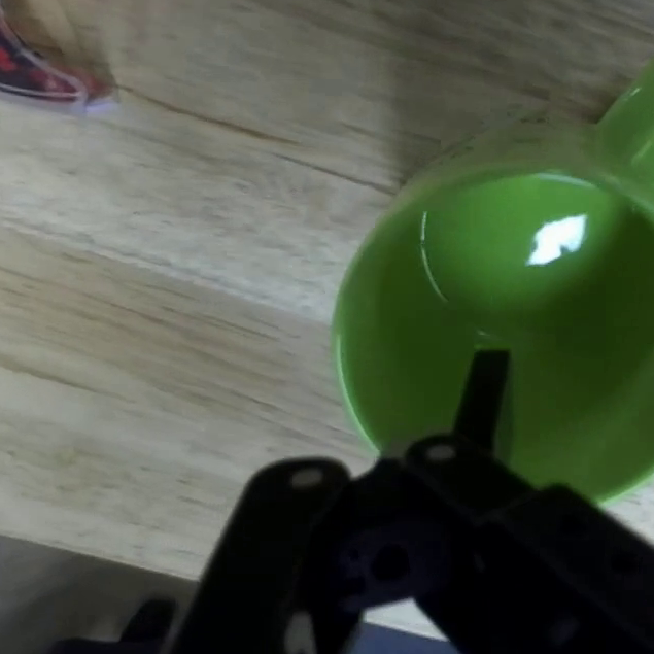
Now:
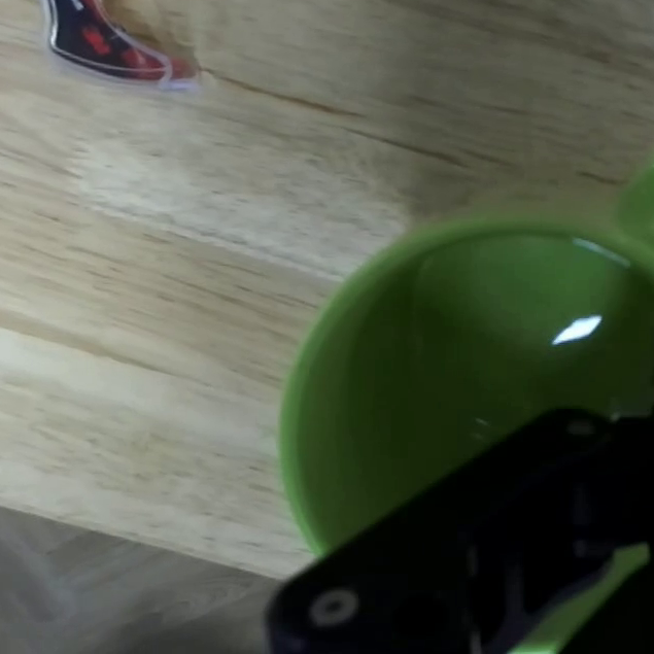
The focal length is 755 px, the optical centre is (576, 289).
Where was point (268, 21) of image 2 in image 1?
[190, 40]
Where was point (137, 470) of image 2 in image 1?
[61, 481]
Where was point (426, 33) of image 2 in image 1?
[360, 61]
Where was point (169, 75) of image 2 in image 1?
[83, 99]
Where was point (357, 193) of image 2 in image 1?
[288, 218]
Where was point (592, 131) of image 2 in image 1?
hidden
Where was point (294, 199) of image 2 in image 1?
[220, 222]
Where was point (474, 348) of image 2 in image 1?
moved
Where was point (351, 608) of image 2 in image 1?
on the gripper
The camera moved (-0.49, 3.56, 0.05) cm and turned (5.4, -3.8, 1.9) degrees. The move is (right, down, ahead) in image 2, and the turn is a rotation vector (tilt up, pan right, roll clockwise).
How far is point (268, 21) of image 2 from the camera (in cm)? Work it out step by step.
In image 1: (190, 40)
Lens distortion: small
Corrected for the turn = (190, 40) rotated by (-5.4, 3.8, -1.9) degrees = (253, 134)
Shift in y = 134 - 21 = 113 px
Pixels from centre = 134 - 289 = -155 px
Depth = (focal length * move down - pixels from centre * move ahead) / shift = (755 * 3.56 - (-155) * 0.05) / 113 = (2687.8 - (-7.75)) / 113 = 2695.55 / 113 = 23.9 cm
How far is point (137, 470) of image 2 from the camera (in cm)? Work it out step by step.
In image 1: (61, 481)
Lens distortion: small
Corrected for the turn = (61, 481) rotated by (-5.4, 3.8, -1.9) degrees = (125, 565)
Shift in y = 565 - 470 = 95 px
Pixels from centre = 565 - 289 = 276 px
Depth = (focal length * move down - pixels from centre * move ahead) / shift = (755 * 3.56 - 276 * 0.05) / 95 = (2687.8 - 13.8) / 95 = 2674 / 95 = 28.1 cm
